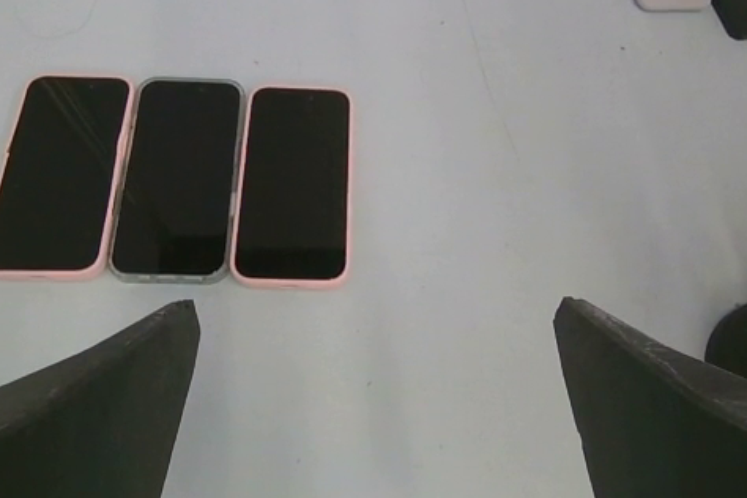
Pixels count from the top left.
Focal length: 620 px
<question>What is the distance between the camera and the pink phone near (51,215)?</question>
<answer>385 mm</answer>
<question>Checking: how far is the pink-cased phone near (96,267) from my camera right now?</question>
<answer>374 mm</answer>
<question>How wide is the pink phone near (51,215), for grasping purposes?</question>
<answer>73 mm</answer>
